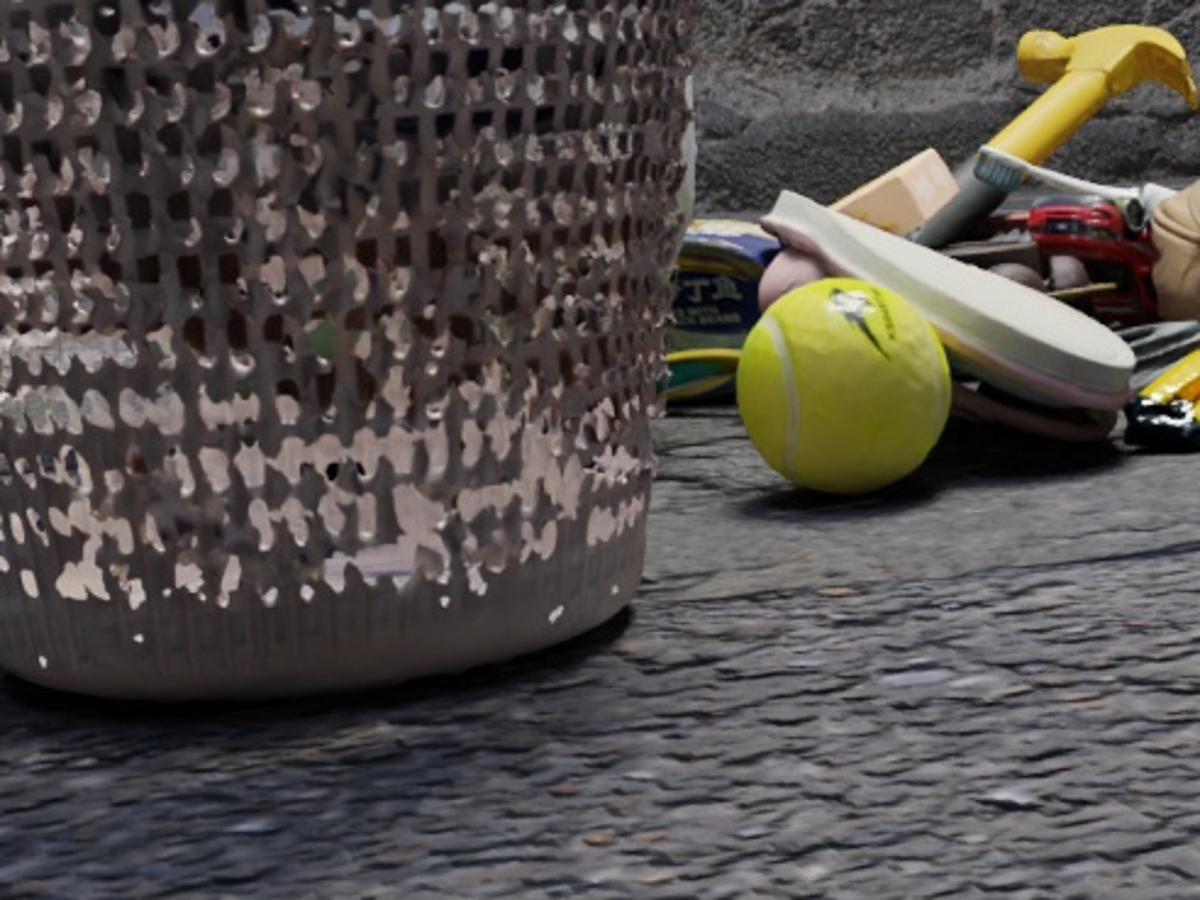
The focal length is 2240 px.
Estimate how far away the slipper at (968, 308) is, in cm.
81.7
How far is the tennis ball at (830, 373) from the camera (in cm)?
67.9
